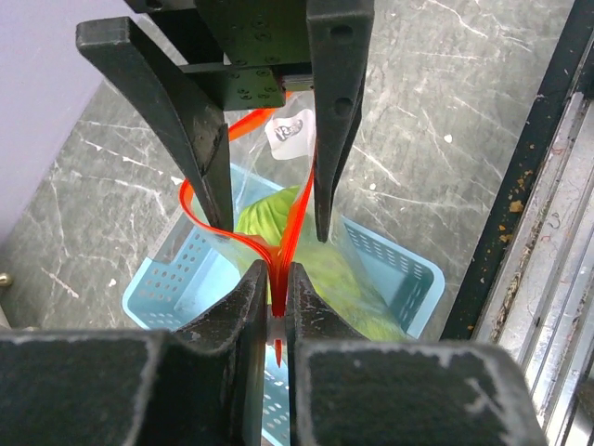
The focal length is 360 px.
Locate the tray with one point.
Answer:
(399, 265)

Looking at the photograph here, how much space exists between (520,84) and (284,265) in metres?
0.436

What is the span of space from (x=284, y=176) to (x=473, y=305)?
0.907ft

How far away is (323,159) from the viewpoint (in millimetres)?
165

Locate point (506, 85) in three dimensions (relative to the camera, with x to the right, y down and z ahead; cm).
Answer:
(25.2, -16.7, 43.2)

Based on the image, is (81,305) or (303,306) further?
(81,305)

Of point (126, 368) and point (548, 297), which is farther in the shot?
point (548, 297)

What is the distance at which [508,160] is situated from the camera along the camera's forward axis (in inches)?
15.99

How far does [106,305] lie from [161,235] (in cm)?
18.7

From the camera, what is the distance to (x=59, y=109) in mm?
640

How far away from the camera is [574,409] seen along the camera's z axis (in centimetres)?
32.5

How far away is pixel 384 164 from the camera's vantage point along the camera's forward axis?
1.481ft

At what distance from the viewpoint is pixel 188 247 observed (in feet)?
1.477

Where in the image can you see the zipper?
(294, 221)

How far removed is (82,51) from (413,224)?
0.365 m

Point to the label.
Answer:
(290, 130)

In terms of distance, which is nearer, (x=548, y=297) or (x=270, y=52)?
(x=270, y=52)

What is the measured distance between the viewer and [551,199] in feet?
1.247

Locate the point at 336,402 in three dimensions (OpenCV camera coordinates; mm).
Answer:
(3, 15, 30)

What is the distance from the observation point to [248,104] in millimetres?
205
